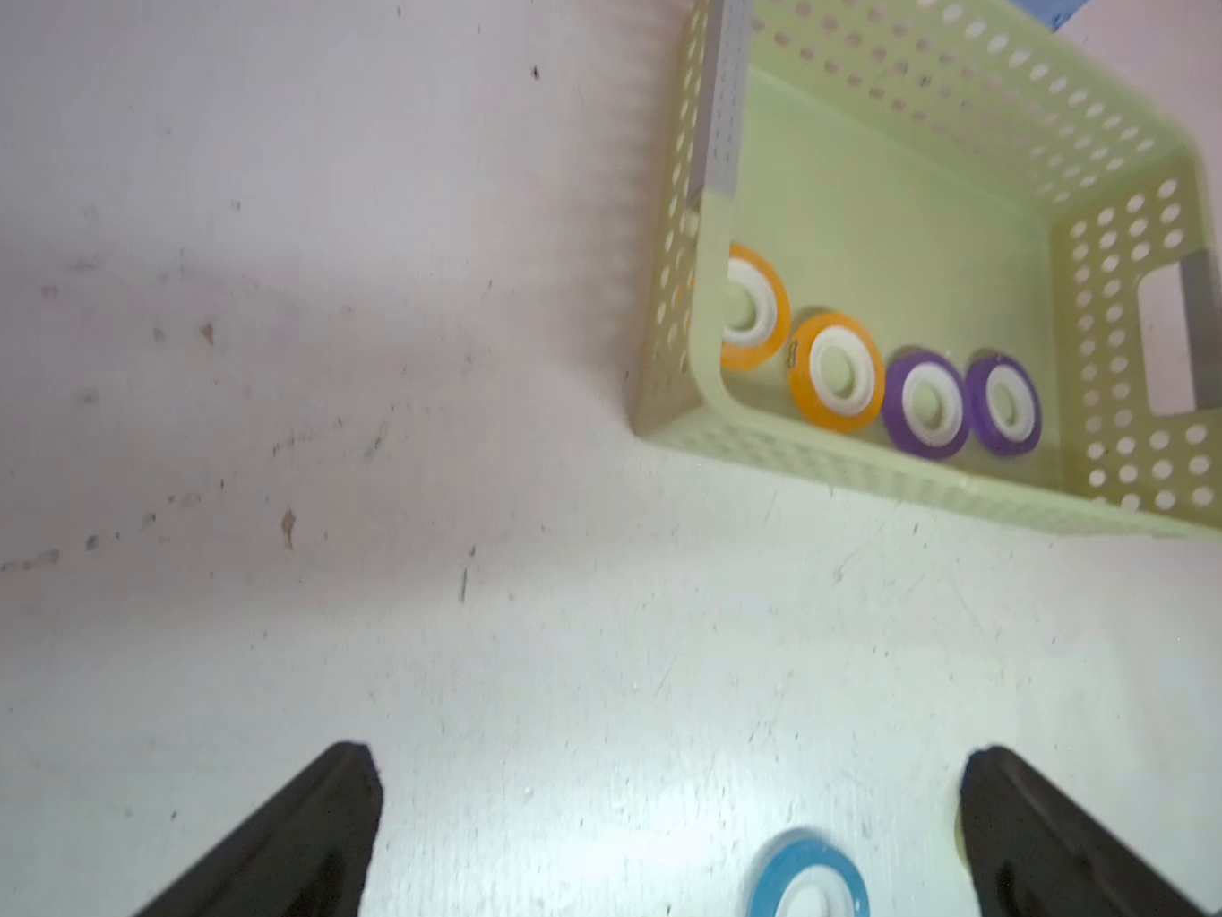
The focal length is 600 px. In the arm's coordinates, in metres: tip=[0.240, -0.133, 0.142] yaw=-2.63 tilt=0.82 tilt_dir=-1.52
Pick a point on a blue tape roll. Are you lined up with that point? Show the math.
Blue tape roll: at (800, 855)
Where the gripper would land if lowered vertically: (513, 684)
Gap right in the image ≈ 0.116 m
Gap up in the image ≈ -0.066 m
Image right, in the arm's axes = (cos(yaw), sin(yaw)) = (cos(-2.63), sin(-2.63)) = (-0.872, -0.490)
Image up, in the arm's axes = (-sin(yaw), cos(yaw)) = (0.490, -0.872)
Move = gap right × image right + gap up × image up = 0.116 × (-0.872, -0.490) + (-0.066) × (0.490, -0.872) = (-0.133, 0.001) m
New position = tip + move = (0.240, -0.133) + (-0.133, 0.001) = (0.107, -0.132) m
Length of the move = √((-0.133)² + 0.001²) = 0.133 m
Lined up (within 0.02 m)? 0.133 ≥ 0.02, so no
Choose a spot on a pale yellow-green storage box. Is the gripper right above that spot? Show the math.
Pale yellow-green storage box: at (961, 190)
Where the gripper would land if lowered vertically: (513, 684)
Gap right in the image ≈ 0.248 m
Gap up in the image ≈ 0.250 m
Image right, in the arm's axes = (cos(yaw), sin(yaw)) = (cos(-2.63), sin(-2.63)) = (-0.872, -0.490)
Image up, in the arm's axes = (-sin(yaw), cos(yaw)) = (0.490, -0.872)
Move = gap right × image right + gap up × image up = 0.248 × (-0.872, -0.490) + 0.250 × (0.490, -0.872) = (-0.094, -0.340) m
New position = tip + move = (0.240, -0.133) + (-0.094, -0.340) = (0.146, -0.473) m
Length of the move = √((-0.094)² + (-0.340)²) = 0.353 m
Lined up (within 0.02 m)? 0.353 ≥ 0.02, so no
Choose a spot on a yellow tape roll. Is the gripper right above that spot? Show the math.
Yellow tape roll: at (830, 343)
Where the gripper would land if lowered vertically: (513, 684)
Gap right in the image ≈ 0.140 m
Gap up in the image ≈ 0.138 m
Image right, in the arm's axes = (cos(yaw), sin(yaw)) = (cos(-2.63), sin(-2.63)) = (-0.872, -0.490)
Image up, in the arm's axes = (-sin(yaw), cos(yaw)) = (0.490, -0.872)
Move = gap right × image right + gap up × image up = 0.140 × (-0.872, -0.490) + 0.138 × (0.490, -0.872) = (-0.054, -0.189) m
New position = tip + move = (0.240, -0.133) + (-0.054, -0.189) = (0.186, -0.322) m
Length of the move = √((-0.054)² + (-0.189)²) = 0.197 m
Lined up (within 0.02 m)? 0.197 ≥ 0.02, so no
